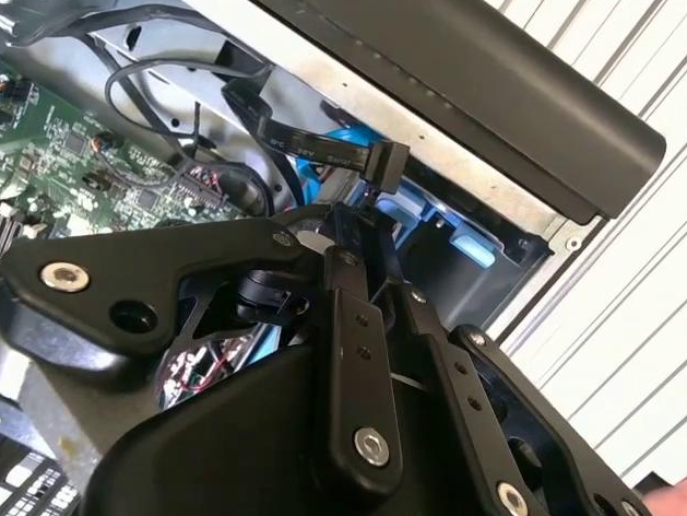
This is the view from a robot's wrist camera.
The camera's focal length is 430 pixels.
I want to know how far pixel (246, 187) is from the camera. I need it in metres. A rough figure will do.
Roughly 0.30 m.
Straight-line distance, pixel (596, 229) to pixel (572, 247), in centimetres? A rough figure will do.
Estimated: 1 cm.
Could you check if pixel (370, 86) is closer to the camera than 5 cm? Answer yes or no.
No
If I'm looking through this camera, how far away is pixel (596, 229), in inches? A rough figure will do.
Its depth is about 6 in.
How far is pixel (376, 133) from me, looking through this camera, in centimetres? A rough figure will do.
Its depth is about 14 cm.
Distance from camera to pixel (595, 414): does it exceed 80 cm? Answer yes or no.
No
